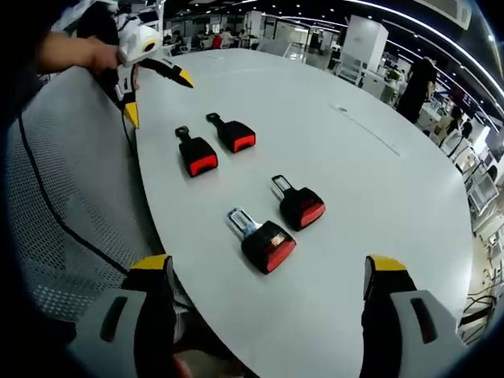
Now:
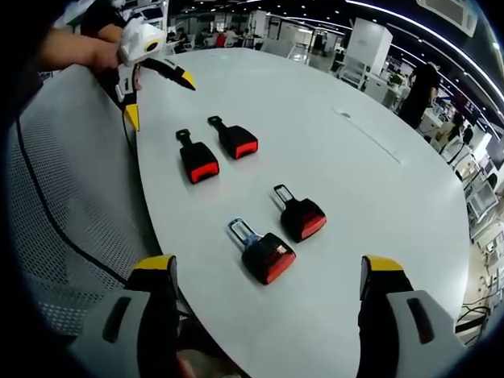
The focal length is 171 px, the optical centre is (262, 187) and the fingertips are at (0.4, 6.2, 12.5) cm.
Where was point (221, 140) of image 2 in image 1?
[219, 135]
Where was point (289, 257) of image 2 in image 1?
[288, 245]
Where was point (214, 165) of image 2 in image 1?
[212, 158]
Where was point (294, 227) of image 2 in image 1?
[293, 216]
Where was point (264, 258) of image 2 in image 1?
[263, 246]
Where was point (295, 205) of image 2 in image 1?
[293, 194]
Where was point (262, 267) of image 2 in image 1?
[262, 256]
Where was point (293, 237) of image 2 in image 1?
[292, 225]
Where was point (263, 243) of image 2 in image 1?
[262, 231]
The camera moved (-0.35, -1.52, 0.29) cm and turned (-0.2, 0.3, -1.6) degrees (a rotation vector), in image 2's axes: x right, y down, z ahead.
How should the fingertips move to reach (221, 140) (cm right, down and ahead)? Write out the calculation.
In image 1: (219, 135)
Lens distortion: small
Without the rotation = (219, 135) rotated by (0.2, -0.3, 1.6) degrees = (219, 133)
Parallax in y = 133 - 140 = -7 px, too small to triangulate
Depth by eye ≈ 32.4 cm
Right of the camera ≈ -8.1 cm
Down from the camera ≈ -9.3 cm
Offset = (right, down, depth) - fingertips = (-8.1, -9.3, 32.4) - (0.4, 6.2, 12.5) = (-8.5, -15.5, 19.9) cm
Between the fingers? no
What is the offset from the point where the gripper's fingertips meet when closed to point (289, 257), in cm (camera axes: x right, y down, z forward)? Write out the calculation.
In image 1: (288, 245)
Lens distortion: too large to triangulate
Depth by eye ≈ 19.4 cm
Right of the camera ≈ 3.3 cm
Down from the camera ≈ 8.5 cm
Offset = (right, down, depth) - fingertips = (3.3, 8.5, 19.4) - (0.4, 6.2, 12.5) = (2.9, 2.3, 6.9) cm
Between the fingers? no
